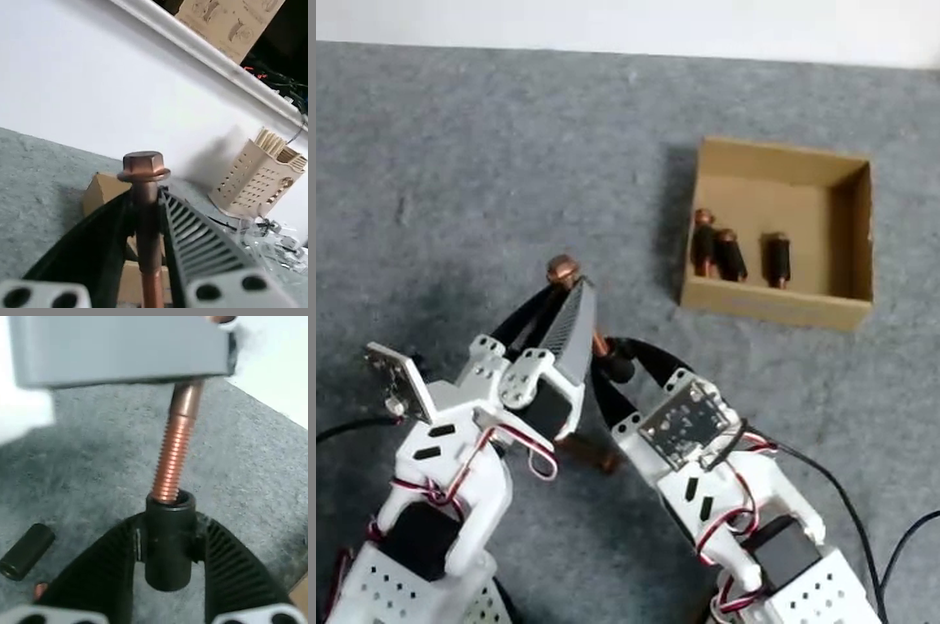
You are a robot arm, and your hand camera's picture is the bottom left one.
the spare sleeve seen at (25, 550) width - 17 mm.
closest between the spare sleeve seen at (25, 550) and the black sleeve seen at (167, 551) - The black sleeve.
